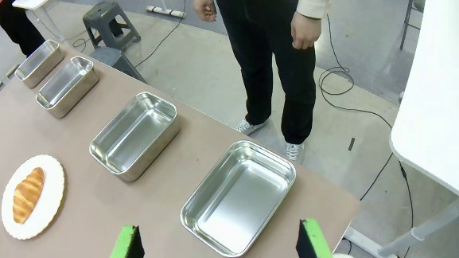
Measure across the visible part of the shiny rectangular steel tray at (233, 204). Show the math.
Real size ~ 13.0 cm
Edge pixels: (208, 174), (269, 218)
Apparent size = sqrt((269 - 208)**2 + (218 - 174)**2) = 75 px
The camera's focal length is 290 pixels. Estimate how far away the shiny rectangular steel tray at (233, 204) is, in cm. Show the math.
Distance = focal length * real size / apparent size = 290 * 13.0 / 75 = 50.3 cm
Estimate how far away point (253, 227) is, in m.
0.476
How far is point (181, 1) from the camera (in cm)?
255.7
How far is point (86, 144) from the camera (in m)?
0.657
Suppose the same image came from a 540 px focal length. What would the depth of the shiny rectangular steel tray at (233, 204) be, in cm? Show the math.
Distance = focal length * real size / apparent size = 540 * 13.0 / 75 = 93.6 cm
